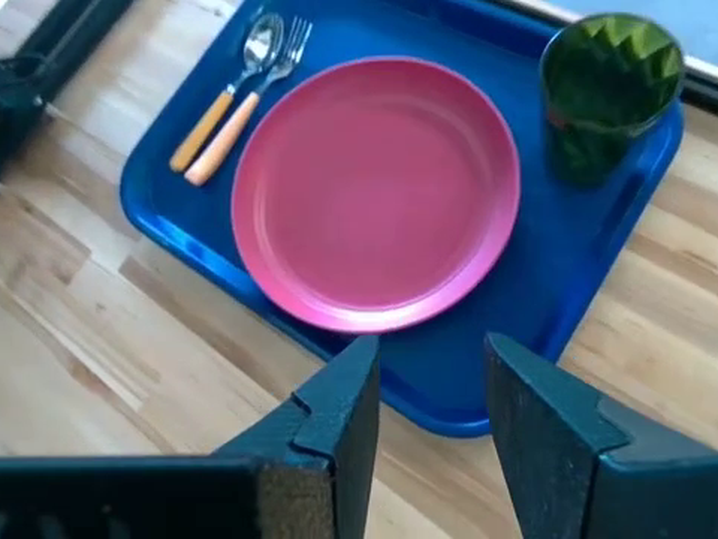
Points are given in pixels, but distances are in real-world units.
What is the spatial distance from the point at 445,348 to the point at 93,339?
34.5cm

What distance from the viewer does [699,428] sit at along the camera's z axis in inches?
13.30

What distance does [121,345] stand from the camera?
484 millimetres

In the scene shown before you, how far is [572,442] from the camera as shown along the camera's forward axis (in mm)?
64

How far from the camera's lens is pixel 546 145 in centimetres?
37.8

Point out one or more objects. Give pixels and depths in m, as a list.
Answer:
- plate [374,189]: 0.444 m

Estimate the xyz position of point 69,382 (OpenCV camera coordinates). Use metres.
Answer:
(-0.280, 0.109, 0.487)

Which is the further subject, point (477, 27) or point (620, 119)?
point (477, 27)

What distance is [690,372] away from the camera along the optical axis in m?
0.349

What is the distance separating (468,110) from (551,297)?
6.92 inches

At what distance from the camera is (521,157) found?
424mm

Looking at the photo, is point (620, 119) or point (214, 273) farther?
point (214, 273)

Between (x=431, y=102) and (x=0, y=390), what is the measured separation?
19.99 inches

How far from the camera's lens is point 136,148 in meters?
0.512

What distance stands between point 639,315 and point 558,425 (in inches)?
14.10

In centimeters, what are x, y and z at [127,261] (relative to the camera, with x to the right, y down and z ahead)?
(-23.3, -0.8, 50.8)

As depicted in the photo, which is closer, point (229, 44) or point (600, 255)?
point (600, 255)

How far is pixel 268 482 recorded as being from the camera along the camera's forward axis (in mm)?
35
